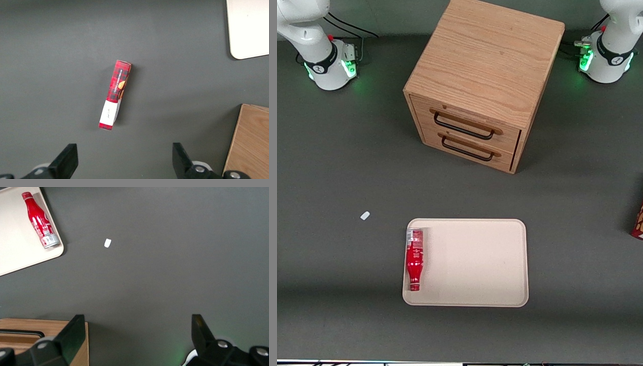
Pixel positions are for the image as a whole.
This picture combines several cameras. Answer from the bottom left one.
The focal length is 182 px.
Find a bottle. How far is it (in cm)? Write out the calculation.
Position in the image: (39, 220)
Edges: (24, 192), (52, 246)
Span in the image = sqrt((52 - 24)**2 + (246 - 192)**2) = 61 px
Actual span ~ 19.1 cm
Depth = focal length * actual span / span in the image = 182 * 19.1 / 61 = 57.0 cm
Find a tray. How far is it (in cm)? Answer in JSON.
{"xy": [13, 243], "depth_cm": 64.2}
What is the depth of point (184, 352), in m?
0.704
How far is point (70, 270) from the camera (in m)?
0.655
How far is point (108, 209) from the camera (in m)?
0.617
